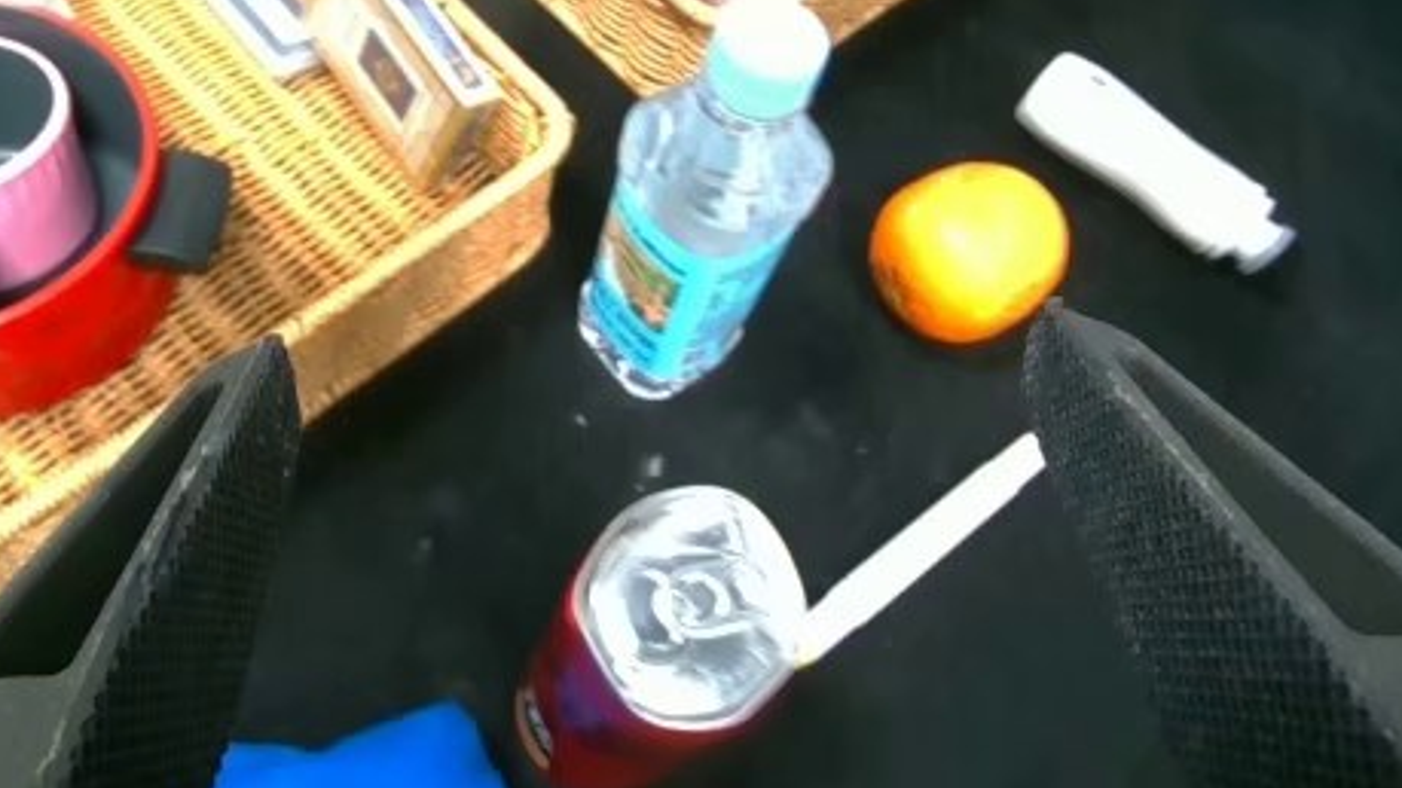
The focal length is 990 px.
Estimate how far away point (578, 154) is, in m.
0.46
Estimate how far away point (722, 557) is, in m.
0.23
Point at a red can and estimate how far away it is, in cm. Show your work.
Pixel: (664, 664)
Edge pixels: (576, 578), (747, 722)
Apparent span = sqrt((747 - 576)^2 + (722 - 578)^2) = 224 px
True span ≈ 4.8 cm
Distance = focal length * true span / apparent span = 990 * 4.8 / 224 = 21.2 cm
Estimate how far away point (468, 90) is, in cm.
38.2
